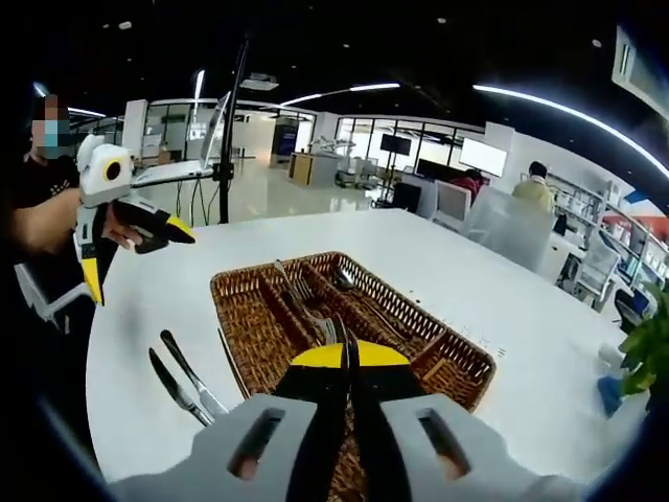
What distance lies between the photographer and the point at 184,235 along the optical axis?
0.225 meters

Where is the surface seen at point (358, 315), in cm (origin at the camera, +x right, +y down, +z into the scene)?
(1.6, 9.7, 28.9)

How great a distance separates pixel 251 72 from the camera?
3.487m

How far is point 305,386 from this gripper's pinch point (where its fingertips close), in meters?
0.067

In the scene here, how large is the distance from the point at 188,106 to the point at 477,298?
6201 millimetres

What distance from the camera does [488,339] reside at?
317 millimetres

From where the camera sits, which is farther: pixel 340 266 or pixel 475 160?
pixel 475 160

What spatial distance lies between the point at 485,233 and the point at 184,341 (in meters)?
1.116

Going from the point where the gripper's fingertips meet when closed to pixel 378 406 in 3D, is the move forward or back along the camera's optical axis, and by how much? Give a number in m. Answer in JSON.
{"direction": "back", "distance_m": 0.074}

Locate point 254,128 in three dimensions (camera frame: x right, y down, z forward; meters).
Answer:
(-2.447, -3.102, 4.990)

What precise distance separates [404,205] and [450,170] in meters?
1.288

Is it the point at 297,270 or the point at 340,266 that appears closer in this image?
the point at 297,270

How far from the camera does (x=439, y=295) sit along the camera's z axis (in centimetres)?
43.7

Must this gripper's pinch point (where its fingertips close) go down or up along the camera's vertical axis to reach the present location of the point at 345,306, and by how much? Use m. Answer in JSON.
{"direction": "down", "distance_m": 0.035}

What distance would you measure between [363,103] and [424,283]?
242.74 inches

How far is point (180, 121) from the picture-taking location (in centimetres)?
359.0

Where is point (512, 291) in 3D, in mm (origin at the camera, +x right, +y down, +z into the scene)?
(479, 136, 494)

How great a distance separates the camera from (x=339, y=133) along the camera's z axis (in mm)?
5570

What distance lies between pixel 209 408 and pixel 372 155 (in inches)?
237.31

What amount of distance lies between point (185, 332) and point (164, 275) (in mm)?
167

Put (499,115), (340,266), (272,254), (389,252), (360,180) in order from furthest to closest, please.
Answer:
(360,180) > (499,115) > (389,252) > (272,254) > (340,266)

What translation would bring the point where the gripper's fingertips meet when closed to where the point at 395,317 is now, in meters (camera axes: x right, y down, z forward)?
(0.070, 0.065, 0.216)

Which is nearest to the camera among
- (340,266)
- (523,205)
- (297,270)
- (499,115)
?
(297,270)

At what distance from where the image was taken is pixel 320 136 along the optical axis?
5.347m

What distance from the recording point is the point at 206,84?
11.037 feet

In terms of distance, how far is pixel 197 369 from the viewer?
0.191 meters

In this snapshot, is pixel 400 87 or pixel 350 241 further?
pixel 400 87
